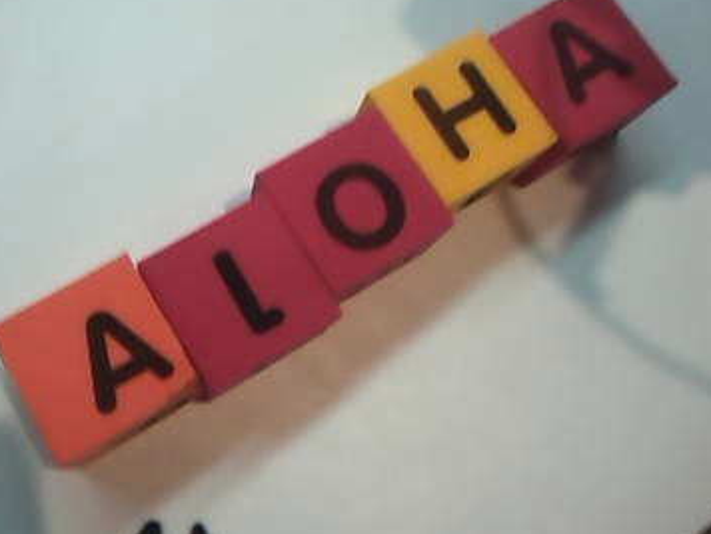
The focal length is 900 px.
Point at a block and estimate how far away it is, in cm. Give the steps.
Pixel: (94, 359)
Opposite edges: (24, 400), (166, 322)
Span in pixels = √((166 - 24)² + (400 - 322)²) = 162 px
Actual span ≈ 5.0 cm
Distance from the camera = focal length · actual span / span in pixels = 900 · 5.0 / 162 = 27.8 cm
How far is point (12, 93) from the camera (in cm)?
36.6
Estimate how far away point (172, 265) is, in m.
0.30
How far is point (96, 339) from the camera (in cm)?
28.9
